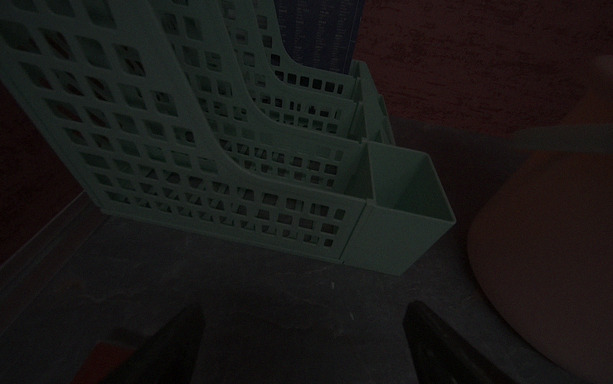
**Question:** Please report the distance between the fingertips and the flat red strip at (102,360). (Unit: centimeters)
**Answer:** Roughly 14.8cm.

